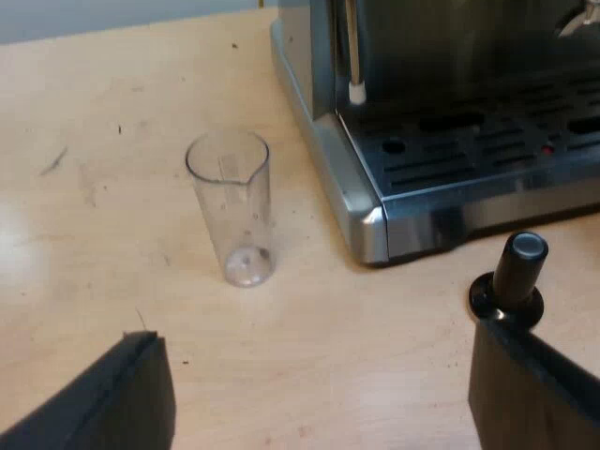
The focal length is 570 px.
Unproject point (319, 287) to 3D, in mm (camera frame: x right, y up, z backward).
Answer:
(9, -36, -419)

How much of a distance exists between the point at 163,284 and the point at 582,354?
29.5 cm

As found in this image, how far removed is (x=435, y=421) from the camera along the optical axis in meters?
0.349

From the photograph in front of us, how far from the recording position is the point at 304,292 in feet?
1.368

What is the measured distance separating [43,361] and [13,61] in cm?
40.8

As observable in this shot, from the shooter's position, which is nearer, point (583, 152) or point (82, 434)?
point (82, 434)

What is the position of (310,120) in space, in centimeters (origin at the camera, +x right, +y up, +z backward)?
(0.3, 9.9, -47.4)

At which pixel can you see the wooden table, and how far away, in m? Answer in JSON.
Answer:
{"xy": [84, 216], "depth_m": 0.476}

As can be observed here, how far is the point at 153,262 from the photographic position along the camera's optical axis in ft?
1.447

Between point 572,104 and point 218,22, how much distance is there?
16.25 inches

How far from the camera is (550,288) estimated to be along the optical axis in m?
0.412

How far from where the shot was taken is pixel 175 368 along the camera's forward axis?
14.92 inches

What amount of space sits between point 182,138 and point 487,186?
0.937ft

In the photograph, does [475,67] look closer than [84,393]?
No

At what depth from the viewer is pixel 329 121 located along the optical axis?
0.464 metres

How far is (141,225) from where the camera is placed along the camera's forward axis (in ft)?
1.531

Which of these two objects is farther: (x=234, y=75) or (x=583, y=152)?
(x=234, y=75)

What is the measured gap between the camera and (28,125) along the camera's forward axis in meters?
0.561
